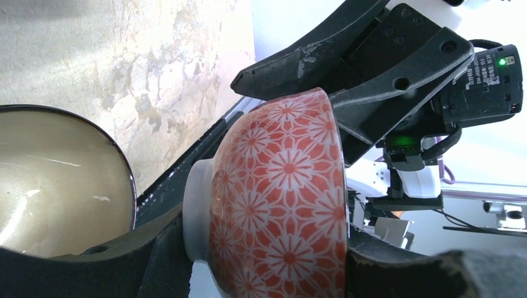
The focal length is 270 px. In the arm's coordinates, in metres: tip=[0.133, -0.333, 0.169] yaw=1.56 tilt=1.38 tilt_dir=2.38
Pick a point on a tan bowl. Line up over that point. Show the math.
Tan bowl: at (68, 186)
Where the gripper would land: (90, 186)
Gap right in the image ≈ -0.005 m
Gap up in the image ≈ 0.000 m
Image right, in the arm's axes = (cos(yaw), sin(yaw)) = (cos(1.56), sin(1.56)) = (0.011, 1.000)
Image up, in the arm's axes = (-sin(yaw), cos(yaw)) = (-1.000, 0.011)
Move = gap right × image right + gap up × image up = -0.005 × (0.011, 1.000) + 0.000 × (-1.000, 0.011) = (0.000, -0.005) m
New position = tip + move = (0.133, -0.333) + (0.000, -0.005) = (0.133, -0.338) m
Length of the move = √(0.000² + (-0.005)²) = 0.005 m
Lined up already (within 0.02 m)? 0.005 < 0.02, so yes
